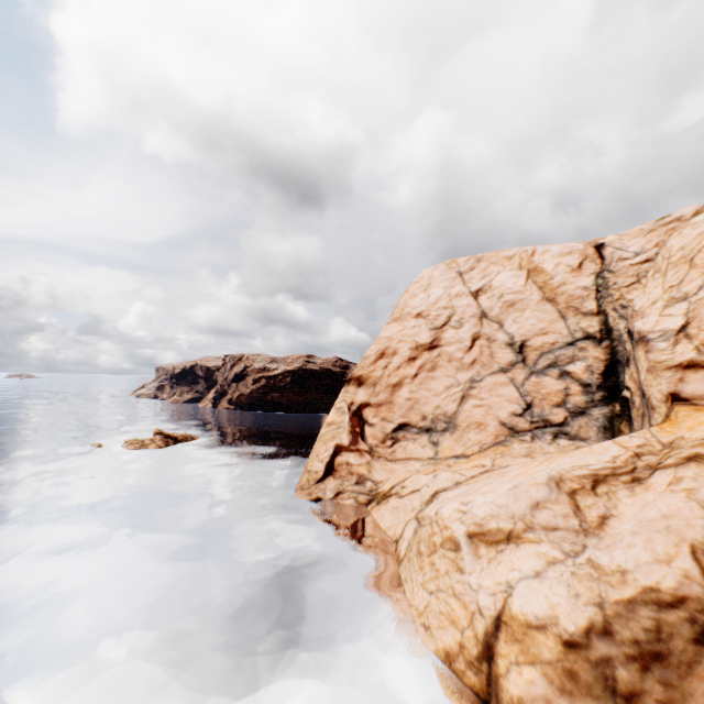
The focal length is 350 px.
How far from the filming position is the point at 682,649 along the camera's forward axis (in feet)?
32.8

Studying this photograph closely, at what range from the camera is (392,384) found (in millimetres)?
41844

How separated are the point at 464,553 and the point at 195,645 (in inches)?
475

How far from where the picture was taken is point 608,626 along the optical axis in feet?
36.5

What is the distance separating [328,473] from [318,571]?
40.8ft

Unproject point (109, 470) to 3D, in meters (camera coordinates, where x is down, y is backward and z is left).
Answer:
(12.76, -37.97, 26.16)

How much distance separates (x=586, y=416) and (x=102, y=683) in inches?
1377

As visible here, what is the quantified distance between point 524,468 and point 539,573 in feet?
26.9

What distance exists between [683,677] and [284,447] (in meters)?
46.6

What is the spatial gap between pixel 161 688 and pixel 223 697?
2.38 metres

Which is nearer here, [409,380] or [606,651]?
[606,651]

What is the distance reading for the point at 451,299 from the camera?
145 feet

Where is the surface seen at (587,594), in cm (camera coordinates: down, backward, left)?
(824, -1196, -802)

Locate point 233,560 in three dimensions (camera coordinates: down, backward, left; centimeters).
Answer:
(1244, -2100, 705)

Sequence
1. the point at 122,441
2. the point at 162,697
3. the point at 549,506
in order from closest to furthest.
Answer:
the point at 162,697 → the point at 549,506 → the point at 122,441

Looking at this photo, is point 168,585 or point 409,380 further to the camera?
point 409,380

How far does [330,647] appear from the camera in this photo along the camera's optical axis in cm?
1463

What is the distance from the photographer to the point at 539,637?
1198 cm

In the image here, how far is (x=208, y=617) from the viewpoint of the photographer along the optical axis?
637 inches

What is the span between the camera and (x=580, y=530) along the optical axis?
47.8 ft

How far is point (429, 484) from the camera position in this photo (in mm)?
26469

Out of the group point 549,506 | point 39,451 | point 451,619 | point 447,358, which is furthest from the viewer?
point 39,451
